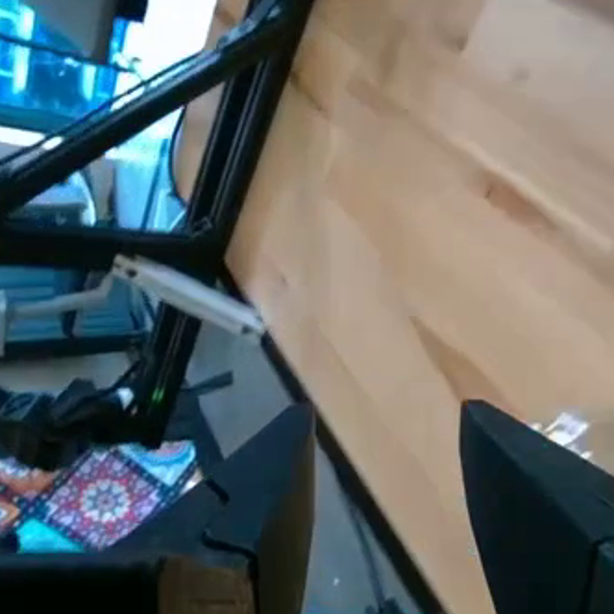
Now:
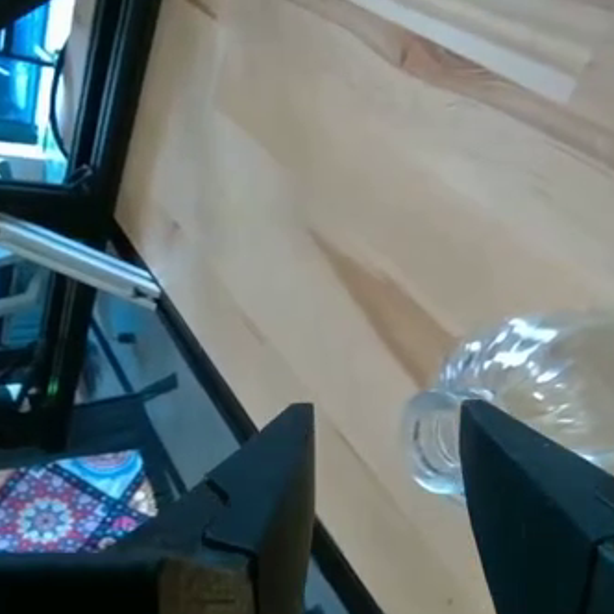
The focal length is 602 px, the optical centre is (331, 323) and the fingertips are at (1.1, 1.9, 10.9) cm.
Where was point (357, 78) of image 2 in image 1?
[450, 200]
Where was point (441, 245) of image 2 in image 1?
[510, 339]
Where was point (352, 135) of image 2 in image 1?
[443, 242]
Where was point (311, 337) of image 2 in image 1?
[397, 388]
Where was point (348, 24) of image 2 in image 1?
[445, 157]
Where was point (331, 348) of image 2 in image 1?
[413, 399]
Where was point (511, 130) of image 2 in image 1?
[567, 266]
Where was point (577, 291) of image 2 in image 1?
[607, 389]
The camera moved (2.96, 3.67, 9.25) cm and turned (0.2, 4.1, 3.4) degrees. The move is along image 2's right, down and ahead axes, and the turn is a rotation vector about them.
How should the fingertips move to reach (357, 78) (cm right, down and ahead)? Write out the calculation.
Match in image 1: (450, 200)
Lens distortion: small
Without the rotation = (450, 200) rotated by (-0.2, -4.1, -3.4) degrees = (398, 198)
Disparity in y = 198 - 78 = 120 px
Pixels from centre = 198 - 323 = -125 px
Depth = (focal length * move down - pixels from centre * move ahead) / disparity = (602 * 3.67 - (-125) * 9.25) / 120 = (2209.34 - (-1156.25)) / 120 = 3365.59 / 120 = 28.0 cm
Right of the camera = (x - centre x) * depth / focal length = (357 - 331) * 28.0 / 602 = 1.2 cm
Down from the camera = (y - centre y) * depth / focal length = (78 - 323) * 28.0 / 602 = -11.4 cm
From the fingertips = (right, down, depth) - fingertips = (1.2, -11.4, 28.0) - (1.1, 1.9, 10.9) = (0.1, -13.3, 17.1) cm
Between the fingers? no
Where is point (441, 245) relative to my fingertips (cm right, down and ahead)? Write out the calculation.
Match in image 1: (510, 339)
Lens distortion: small
Without the rotation = (510, 339) rotated by (-0.2, -4.1, -3.4) degrees = (465, 332)
Disparity in y = 332 - 245 = 87 px
Pixels from centre = 332 - 323 = 9 px
Depth = (focal length * move down - pixels from centre * move ahead) / disparity = (602 * 3.67 - 9 * 9.25) / 87 = (2209.34 - 83.25) / 87 = 2126.09 / 87 = 24.4 cm
Right of the camera = (x - centre x) * depth / focal length = (441 - 331) * 24.4 / 602 = 4.5 cm
Down from the camera = (y - centre y) * depth / focal length = (245 - 323) * 24.4 / 602 = -3.2 cm
From the fingertips = (right, down, depth) - fingertips = (4.5, -3.2, 24.4) - (1.1, 1.9, 10.9) = (3.4, -5.1, 13.5) cm
Between the fingers? no
